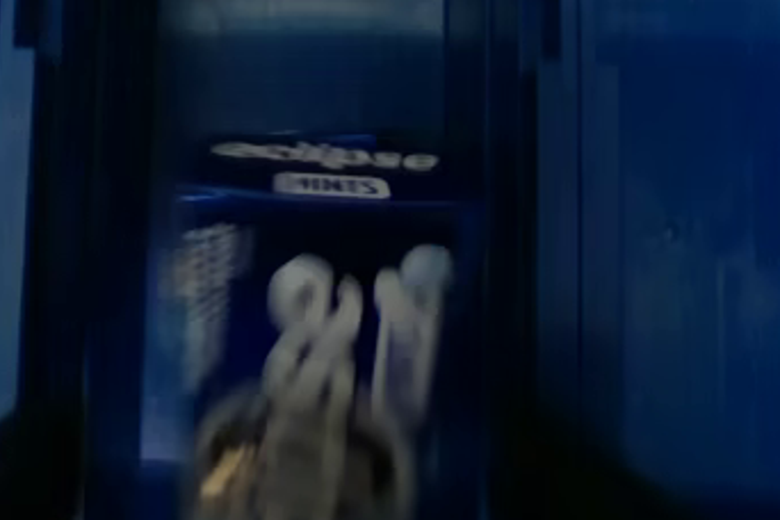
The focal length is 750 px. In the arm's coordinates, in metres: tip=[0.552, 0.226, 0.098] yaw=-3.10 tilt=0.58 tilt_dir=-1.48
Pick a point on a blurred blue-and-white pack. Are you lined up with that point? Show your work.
Blurred blue-and-white pack: pixel (304, 388)
Where the gripper would land: (312, 320)
Gap right in the image ≈ -0.002 m
Gap up in the image ≈ -0.014 m
Image right, in the arm's axes = (cos(yaw), sin(yaw)) = (cos(-3.10), sin(-3.10)) = (-0.999, -0.042)
Image up, in the arm's axes = (-sin(yaw), cos(yaw)) = (0.042, -0.999)
Move = gap right * image right + gap up * image up = -0.002 * (-0.999, -0.042) + (-0.014) * (0.042, -0.999) = (0.001, 0.014) m
New position = tip + move = (0.552, 0.226) + (0.001, 0.014) = (0.553, 0.240) m
Distance to move = sqrt(0.001^2 + 0.014^2) = 0.014 m
Lined up (within 0.02 m)? 0.014 < 0.02, so yes
